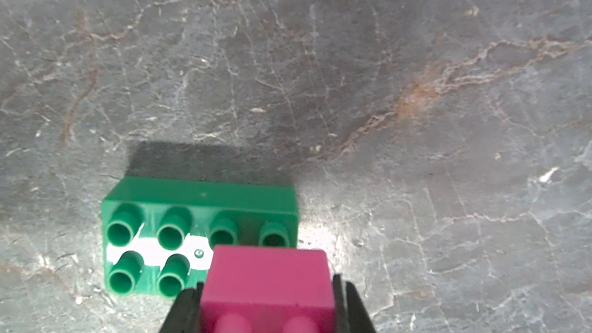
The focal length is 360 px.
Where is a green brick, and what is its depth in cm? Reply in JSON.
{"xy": [156, 259], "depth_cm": 11.7}
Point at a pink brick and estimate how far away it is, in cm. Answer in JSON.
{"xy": [267, 296], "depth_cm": 8.5}
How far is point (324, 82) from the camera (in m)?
0.123
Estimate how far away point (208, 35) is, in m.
0.121
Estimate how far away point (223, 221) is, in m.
0.113
